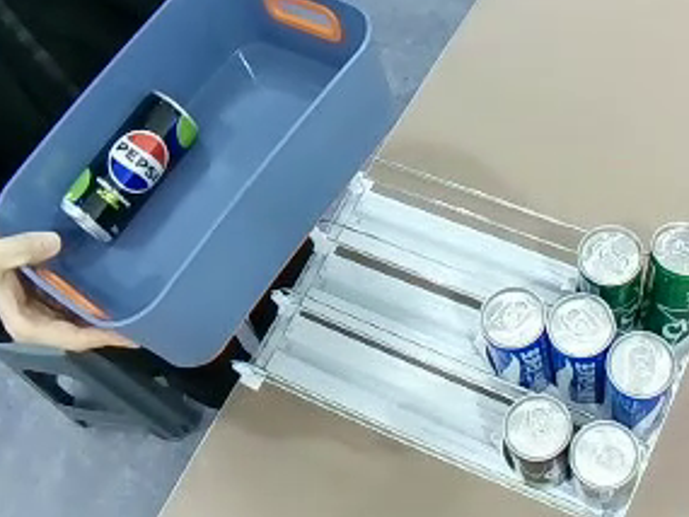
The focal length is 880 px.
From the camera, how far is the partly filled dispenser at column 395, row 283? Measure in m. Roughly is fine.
0.84

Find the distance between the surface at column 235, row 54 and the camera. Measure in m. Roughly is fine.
0.73

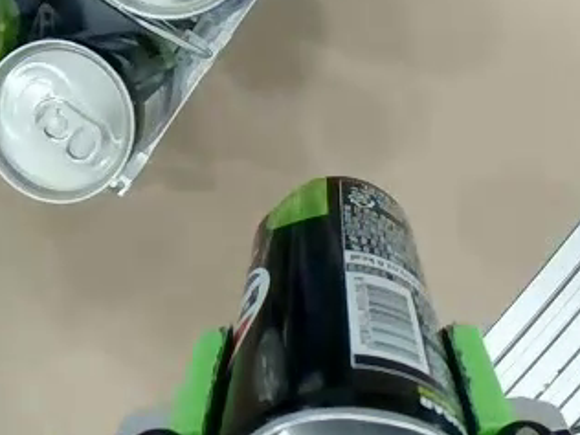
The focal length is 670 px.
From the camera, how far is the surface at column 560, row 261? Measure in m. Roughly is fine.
0.51

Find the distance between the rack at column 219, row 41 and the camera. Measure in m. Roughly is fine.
0.31

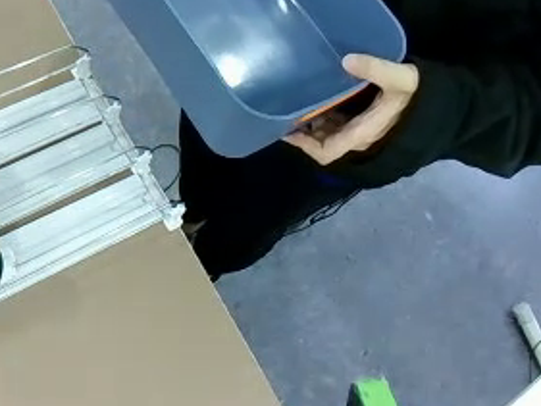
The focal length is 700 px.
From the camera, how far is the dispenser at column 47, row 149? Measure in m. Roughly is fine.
0.79

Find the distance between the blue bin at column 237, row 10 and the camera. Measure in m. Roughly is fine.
0.69

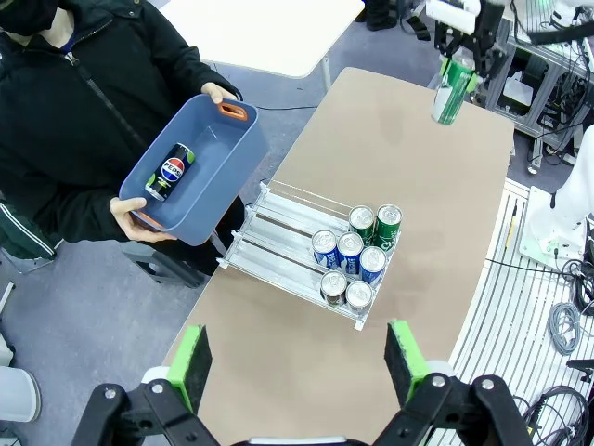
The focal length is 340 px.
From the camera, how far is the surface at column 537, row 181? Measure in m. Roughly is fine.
1.67

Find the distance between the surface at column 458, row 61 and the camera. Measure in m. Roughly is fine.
0.48

